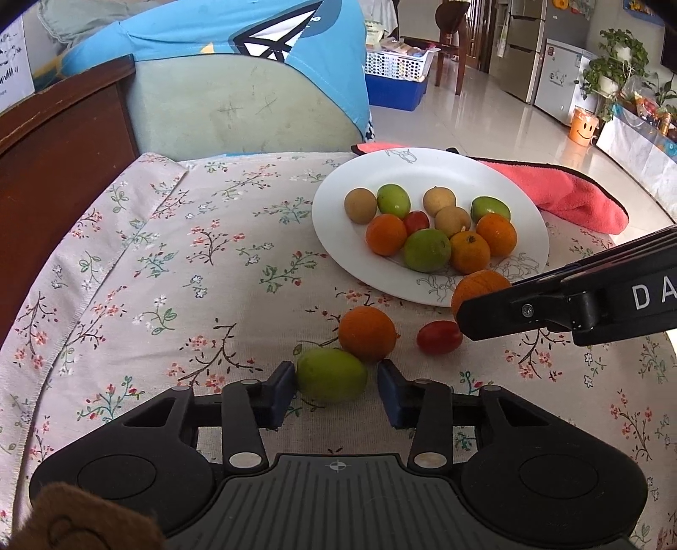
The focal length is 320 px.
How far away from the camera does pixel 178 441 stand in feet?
0.20

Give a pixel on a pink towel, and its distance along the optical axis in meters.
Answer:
(563, 194), 0.278 meters

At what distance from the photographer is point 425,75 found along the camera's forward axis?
4.722ft

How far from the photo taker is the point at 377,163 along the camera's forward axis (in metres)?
0.30

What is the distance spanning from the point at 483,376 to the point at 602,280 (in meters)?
0.12

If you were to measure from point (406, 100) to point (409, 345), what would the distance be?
1.76m

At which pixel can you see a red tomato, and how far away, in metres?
(438,336), 0.171 metres

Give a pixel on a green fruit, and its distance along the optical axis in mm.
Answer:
[331, 373], 147 mm

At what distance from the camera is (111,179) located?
294 millimetres

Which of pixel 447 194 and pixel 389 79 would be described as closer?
pixel 447 194

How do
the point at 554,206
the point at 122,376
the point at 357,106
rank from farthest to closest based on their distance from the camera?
the point at 357,106, the point at 554,206, the point at 122,376

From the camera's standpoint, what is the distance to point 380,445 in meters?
0.15

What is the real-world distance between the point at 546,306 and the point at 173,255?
0.868 feet

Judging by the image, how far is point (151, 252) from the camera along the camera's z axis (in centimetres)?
24.6

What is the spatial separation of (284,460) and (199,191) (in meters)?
0.34

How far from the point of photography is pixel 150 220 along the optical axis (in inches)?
11.49

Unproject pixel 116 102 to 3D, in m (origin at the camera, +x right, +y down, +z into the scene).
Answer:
(-0.281, -0.239, 0.269)

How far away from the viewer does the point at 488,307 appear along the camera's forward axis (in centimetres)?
12.2

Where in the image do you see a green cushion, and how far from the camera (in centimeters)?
[236,115], 34.4 centimeters

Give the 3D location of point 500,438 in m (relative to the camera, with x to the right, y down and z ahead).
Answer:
(0.039, 0.036, 0.064)

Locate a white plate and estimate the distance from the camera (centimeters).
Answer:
(334, 236), 23.9 centimeters

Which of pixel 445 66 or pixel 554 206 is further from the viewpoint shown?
pixel 445 66
